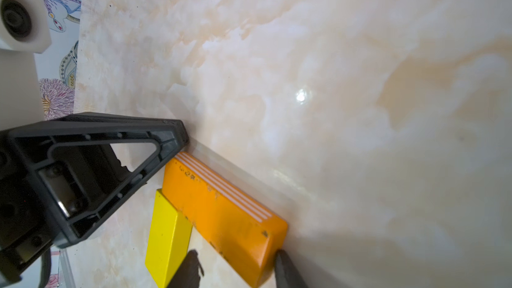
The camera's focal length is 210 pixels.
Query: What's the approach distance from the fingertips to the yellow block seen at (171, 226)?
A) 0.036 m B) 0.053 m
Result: A
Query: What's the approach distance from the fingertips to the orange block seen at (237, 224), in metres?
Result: 0.008 m
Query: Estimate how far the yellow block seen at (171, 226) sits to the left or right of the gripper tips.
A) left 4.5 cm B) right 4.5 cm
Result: A
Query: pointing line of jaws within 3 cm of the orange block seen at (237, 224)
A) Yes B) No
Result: A
